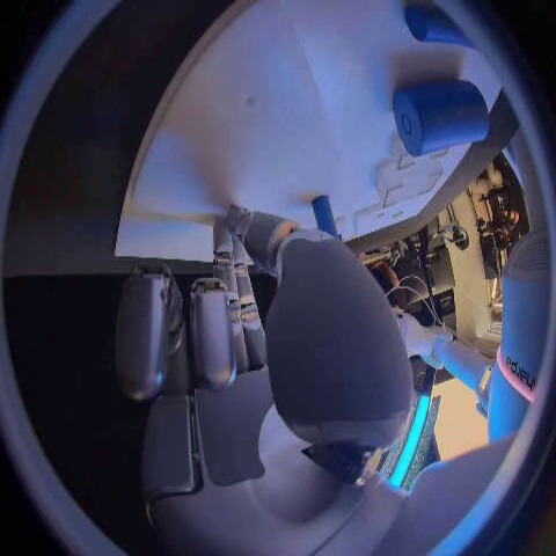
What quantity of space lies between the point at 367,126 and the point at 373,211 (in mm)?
142

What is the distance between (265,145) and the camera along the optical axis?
0.261 feet

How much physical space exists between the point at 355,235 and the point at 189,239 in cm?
31.5

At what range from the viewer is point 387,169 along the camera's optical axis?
11.0 centimetres

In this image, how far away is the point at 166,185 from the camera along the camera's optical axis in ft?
0.263

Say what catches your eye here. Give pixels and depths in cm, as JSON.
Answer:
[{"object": "small blue peg", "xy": [324, 213], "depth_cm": 12.6}]

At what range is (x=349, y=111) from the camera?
0.064 meters

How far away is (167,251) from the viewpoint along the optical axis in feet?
0.560

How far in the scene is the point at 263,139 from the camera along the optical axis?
75mm

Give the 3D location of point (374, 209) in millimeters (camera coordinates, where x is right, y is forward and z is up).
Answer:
(144, 187, 77)

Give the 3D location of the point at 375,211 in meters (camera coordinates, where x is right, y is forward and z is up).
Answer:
(0.147, 0.189, 0.075)

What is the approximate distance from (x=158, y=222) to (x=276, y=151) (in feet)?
0.357

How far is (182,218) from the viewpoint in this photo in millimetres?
119

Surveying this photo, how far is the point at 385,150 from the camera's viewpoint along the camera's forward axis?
92 mm

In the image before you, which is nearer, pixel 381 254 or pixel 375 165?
pixel 375 165

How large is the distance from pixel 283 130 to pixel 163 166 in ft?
0.227

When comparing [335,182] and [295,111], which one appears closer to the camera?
[295,111]
